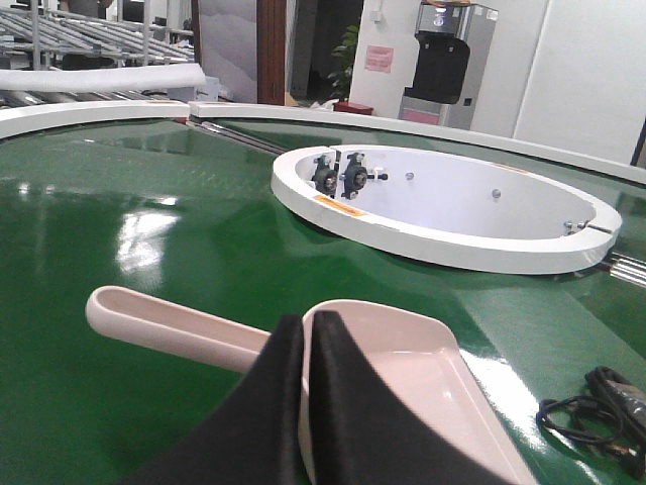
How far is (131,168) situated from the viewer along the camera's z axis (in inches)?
33.47

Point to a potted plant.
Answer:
[349, 52]

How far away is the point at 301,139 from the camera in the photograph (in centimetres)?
133.1

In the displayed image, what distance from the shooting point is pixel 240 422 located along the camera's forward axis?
72 millimetres

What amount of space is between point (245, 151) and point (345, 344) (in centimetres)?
101.3

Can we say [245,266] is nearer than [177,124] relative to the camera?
Yes

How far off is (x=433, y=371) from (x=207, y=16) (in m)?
2.007

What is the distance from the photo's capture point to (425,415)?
36.2cm

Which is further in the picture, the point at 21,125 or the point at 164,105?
the point at 164,105

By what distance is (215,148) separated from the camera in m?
1.082

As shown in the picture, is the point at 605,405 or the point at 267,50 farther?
the point at 267,50

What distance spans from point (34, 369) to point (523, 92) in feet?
12.088

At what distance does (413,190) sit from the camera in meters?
1.168

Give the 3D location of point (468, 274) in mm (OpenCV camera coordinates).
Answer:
(198, 67, 614)

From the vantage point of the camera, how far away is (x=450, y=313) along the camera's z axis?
51.8 centimetres

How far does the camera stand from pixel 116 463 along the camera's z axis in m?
0.294

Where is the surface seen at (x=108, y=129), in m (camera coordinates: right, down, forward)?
(-0.434, -0.197, 1.101)

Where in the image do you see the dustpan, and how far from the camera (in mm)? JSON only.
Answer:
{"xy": [404, 343], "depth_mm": 428}

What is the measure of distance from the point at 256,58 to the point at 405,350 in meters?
1.709
